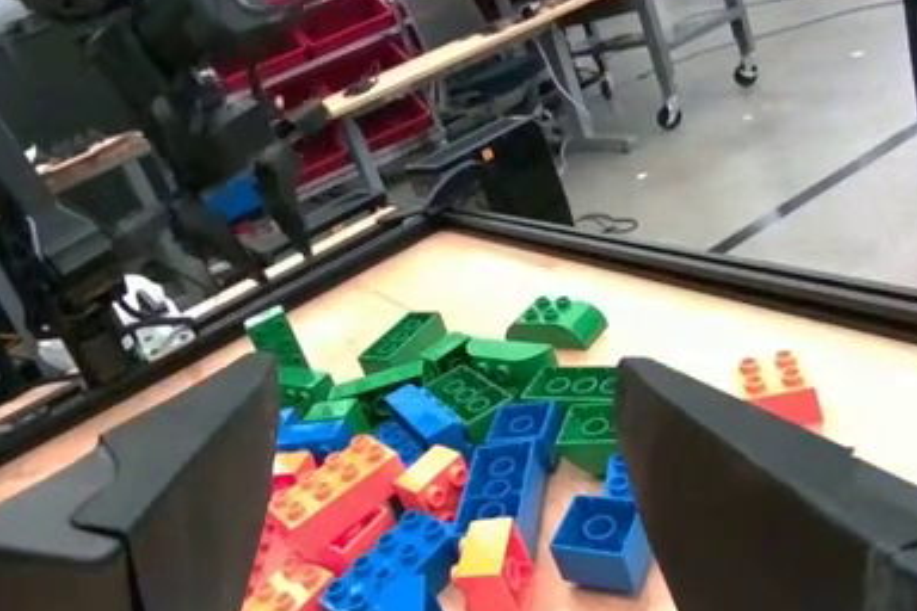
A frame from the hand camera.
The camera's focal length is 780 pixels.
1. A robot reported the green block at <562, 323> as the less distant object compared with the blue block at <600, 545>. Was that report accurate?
no
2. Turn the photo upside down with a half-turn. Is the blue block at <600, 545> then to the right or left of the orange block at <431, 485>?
left
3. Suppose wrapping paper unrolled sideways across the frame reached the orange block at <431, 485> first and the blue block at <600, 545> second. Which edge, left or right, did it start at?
left
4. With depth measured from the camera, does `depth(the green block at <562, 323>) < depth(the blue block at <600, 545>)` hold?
no
